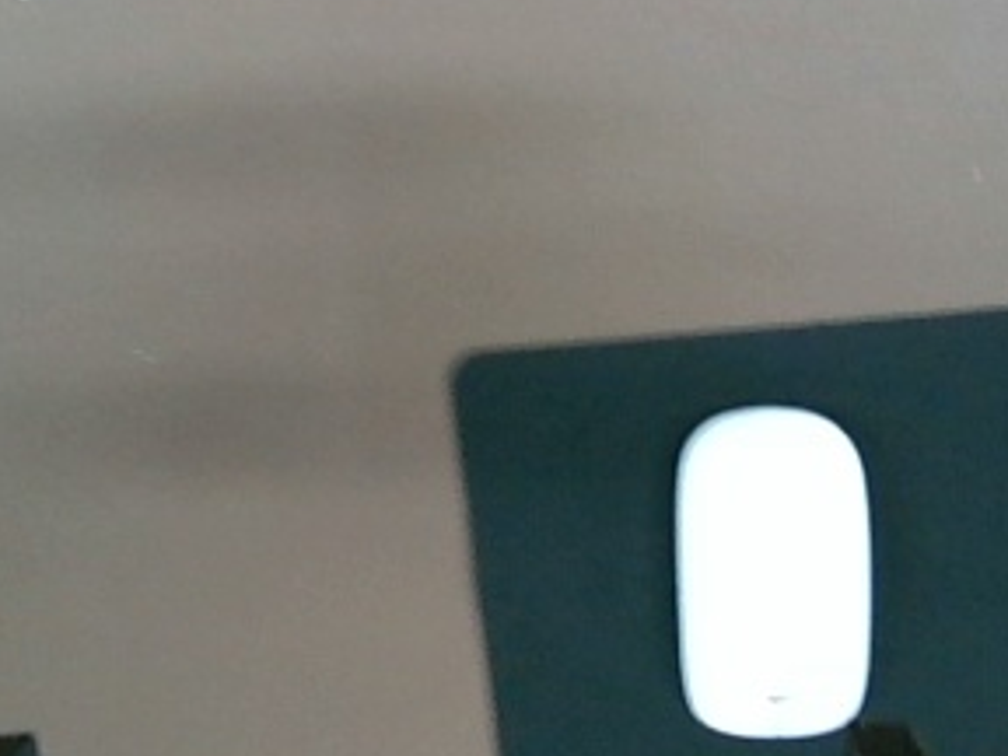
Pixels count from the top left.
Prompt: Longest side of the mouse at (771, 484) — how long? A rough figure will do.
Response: 0.11 m.

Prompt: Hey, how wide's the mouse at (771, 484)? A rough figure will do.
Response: 0.06 m.

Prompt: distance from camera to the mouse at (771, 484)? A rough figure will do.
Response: 0.42 m.

